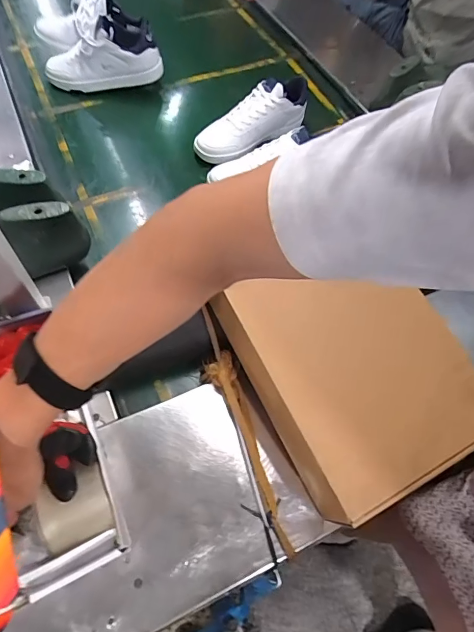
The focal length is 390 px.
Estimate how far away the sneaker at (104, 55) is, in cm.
91.5
